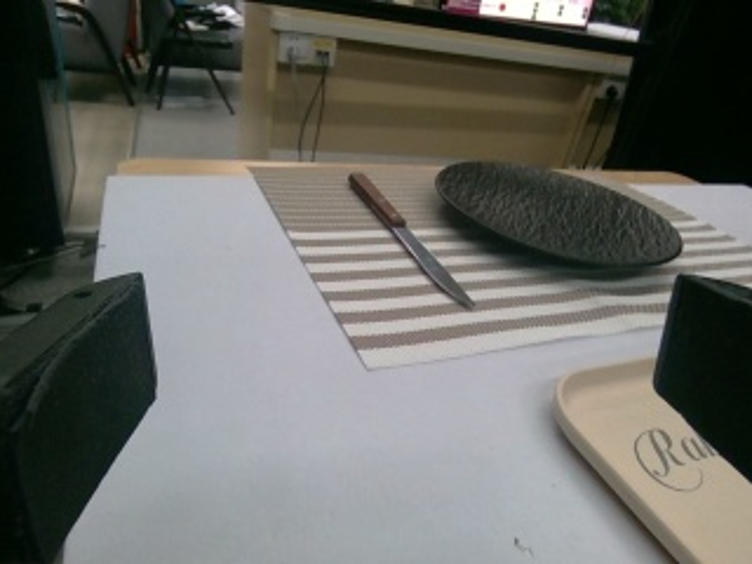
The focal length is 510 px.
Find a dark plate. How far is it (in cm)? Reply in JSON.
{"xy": [569, 217], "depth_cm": 46.2}
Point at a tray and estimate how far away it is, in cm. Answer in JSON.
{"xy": [715, 522], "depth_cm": 20.7}
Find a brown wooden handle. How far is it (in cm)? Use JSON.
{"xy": [363, 184], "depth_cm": 45.1}
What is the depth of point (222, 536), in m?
0.174
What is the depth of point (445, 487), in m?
0.204
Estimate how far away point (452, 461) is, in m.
0.216
